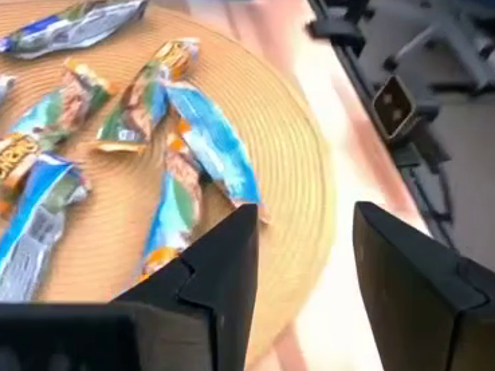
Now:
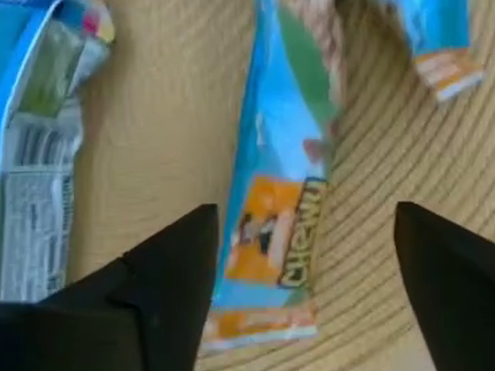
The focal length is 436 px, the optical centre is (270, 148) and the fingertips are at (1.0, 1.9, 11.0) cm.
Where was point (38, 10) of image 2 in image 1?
[62, 167]
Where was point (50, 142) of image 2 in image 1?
[45, 230]
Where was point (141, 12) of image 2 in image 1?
[104, 185]
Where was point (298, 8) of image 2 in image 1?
[182, 180]
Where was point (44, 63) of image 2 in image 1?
[59, 189]
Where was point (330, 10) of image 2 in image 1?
[196, 182]
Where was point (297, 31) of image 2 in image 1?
[180, 188]
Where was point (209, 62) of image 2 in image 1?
[133, 211]
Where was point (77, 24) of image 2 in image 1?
[76, 178]
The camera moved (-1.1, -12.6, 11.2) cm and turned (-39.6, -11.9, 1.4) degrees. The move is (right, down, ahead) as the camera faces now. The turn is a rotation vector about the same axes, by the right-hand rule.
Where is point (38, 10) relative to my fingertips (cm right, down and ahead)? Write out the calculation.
Match in image 1: (62, 167)
Lens distortion: small
Corrected for the turn = (62, 167) rotated by (39.6, 11.9, -1.4) degrees = (130, -164)
Parallax in y = -164 - 10 = -174 px
Pixels from centre = -164 - 148 = -312 px
Depth = (focal length * move down - pixels from centre * move ahead) / parallax = (436 * (-12.6) - (-312) * 11.2) / (-174) = (-5493.6 - (-3494.4)) / (-174) = -1999.2 / (-174) = 11.5 cm
Right of the camera = (x - centre x) * depth / focal length = (38 - 270) * 11.5 / 436 = -6.1 cm
Down from the camera = (y - centre y) * depth / focal length = (10 - 148) * 11.5 / 436 = -3.6 cm
From the fingertips = (right, down, depth) - fingertips = (-6.1, -3.6, 11.5) - (1.0, 1.9, 11.0) = (-7.1, -5.5, 0.5) cm
Between the fingers? no
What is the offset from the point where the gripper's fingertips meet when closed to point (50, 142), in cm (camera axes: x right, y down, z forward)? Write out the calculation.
Match in image 1: (45, 230)
Lens distortion: small
Corrected for the turn = (45, 230) rotated by (39.6, 11.9, -1.4) degrees = (133, -83)
Parallax in y = -83 - 142 = -225 px
Pixels from centre = -83 - 148 = -231 px
Depth = (focal length * move down - pixels from centre * move ahead) / parallax = (436 * (-12.6) - (-231) * 11.2) / (-225) = (-5493.6 - (-2587.2)) / (-225) = -2906.4 / (-225) = 12.9 cm
Right of the camera = (x - centre x) * depth / focal length = (50 - 270) * 12.9 / 436 = -6.5 cm
Down from the camera = (y - centre y) * depth / focal length = (142 - 148) * 12.9 / 436 = -0.2 cm
From the fingertips = (right, down, depth) - fingertips = (-6.5, -0.2, 12.9) - (1.0, 1.9, 11.0) = (-7.5, -2.1, 1.9) cm
Between the fingers? no
